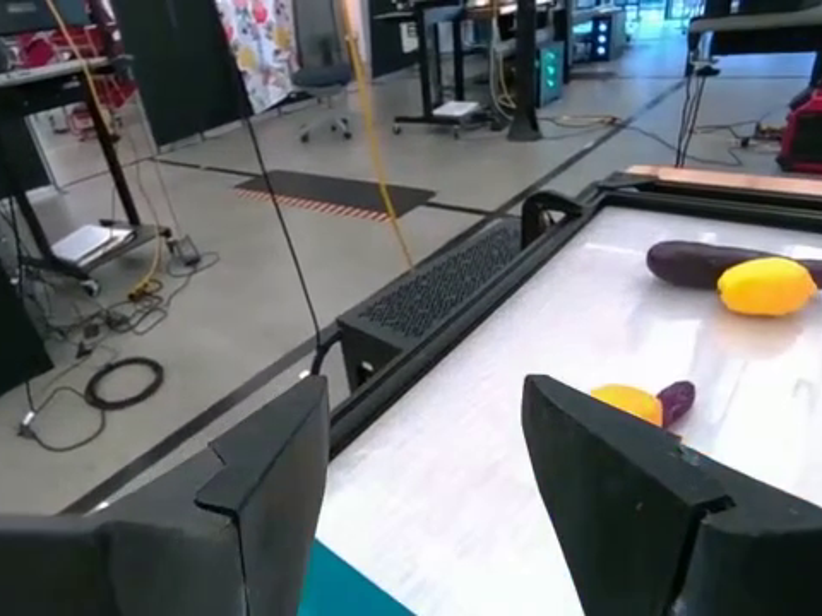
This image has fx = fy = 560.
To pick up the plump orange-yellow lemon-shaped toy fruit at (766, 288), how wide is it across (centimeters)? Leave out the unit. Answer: 4.8
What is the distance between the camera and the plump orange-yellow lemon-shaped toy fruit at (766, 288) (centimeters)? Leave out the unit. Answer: 45.9
